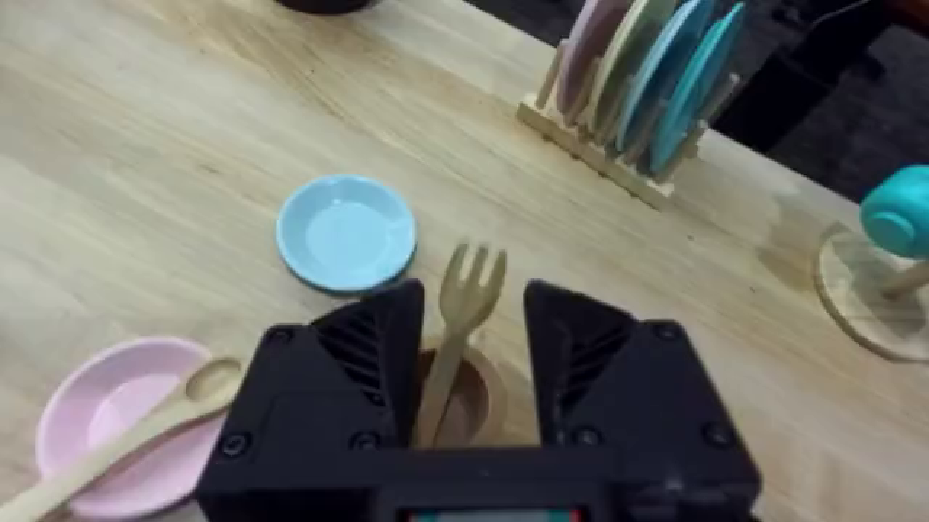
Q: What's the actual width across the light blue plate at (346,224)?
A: 7.8 cm
